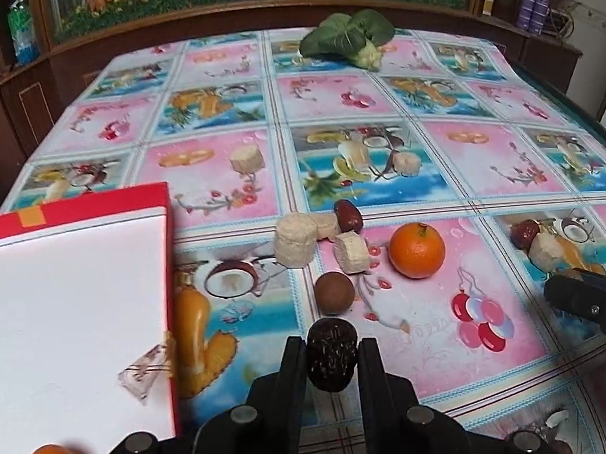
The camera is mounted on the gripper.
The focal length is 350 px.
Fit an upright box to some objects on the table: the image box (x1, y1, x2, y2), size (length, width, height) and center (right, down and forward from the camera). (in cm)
beige cylindrical piece: [273, 213, 317, 269]; [2.4, 2.4, 2.5]; [-0.4, 1.0, 21.8] cm

